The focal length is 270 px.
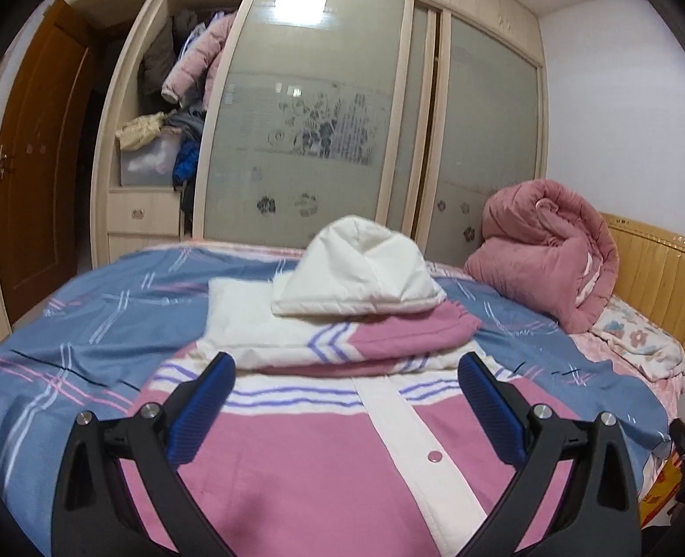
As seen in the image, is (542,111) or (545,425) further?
(542,111)

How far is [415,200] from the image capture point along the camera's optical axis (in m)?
1.197

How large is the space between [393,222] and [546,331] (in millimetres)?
809

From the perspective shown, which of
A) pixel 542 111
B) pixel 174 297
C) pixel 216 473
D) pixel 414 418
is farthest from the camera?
pixel 542 111

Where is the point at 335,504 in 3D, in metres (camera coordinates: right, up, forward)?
(-0.006, -0.172, 0.155)

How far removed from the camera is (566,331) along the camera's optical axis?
619 millimetres

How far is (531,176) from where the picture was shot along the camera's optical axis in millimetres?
1263

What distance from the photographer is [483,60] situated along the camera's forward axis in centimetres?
98.3

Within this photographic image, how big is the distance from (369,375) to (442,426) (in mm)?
126

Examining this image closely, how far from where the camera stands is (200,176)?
935 millimetres

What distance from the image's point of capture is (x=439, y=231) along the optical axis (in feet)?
4.098

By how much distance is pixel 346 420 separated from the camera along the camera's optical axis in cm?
26.1

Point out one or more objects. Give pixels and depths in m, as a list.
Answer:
- cream hood [358, 273]: 0.406 m

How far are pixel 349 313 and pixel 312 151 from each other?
0.853 metres

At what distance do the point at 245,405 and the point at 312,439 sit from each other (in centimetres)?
8.1

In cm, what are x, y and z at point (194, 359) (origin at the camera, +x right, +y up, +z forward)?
(-17.4, -9.5, 27.6)

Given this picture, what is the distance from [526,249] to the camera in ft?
2.726

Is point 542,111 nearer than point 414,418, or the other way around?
point 414,418
